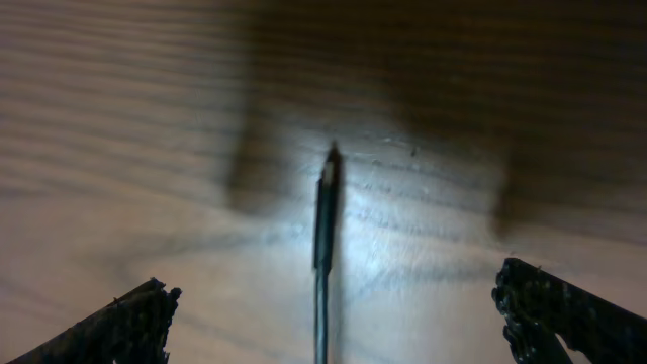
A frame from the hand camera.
point (x=281, y=234) depth: 12.1 centimeters
point (x=645, y=125) depth (from camera): 8.5 centimeters
camera depth of point (x=44, y=256): 15.3 centimeters
